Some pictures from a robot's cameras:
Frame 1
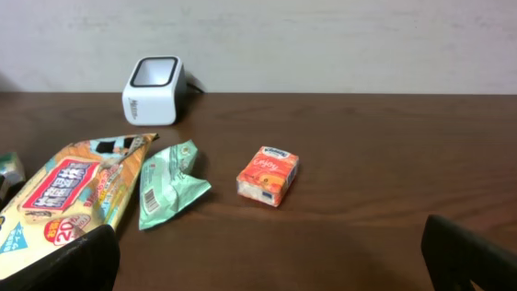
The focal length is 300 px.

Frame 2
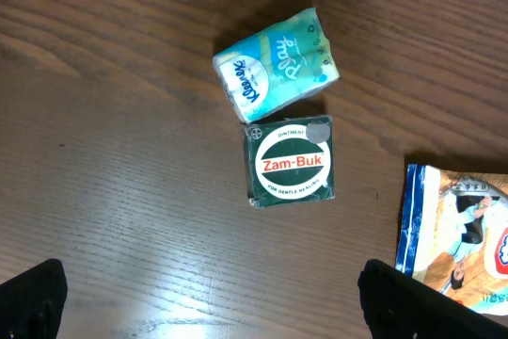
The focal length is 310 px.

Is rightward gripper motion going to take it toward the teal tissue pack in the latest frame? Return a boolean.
True

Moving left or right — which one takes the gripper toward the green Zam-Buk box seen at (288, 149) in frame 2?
Right.

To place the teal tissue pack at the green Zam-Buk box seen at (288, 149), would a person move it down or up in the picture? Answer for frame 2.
Down.

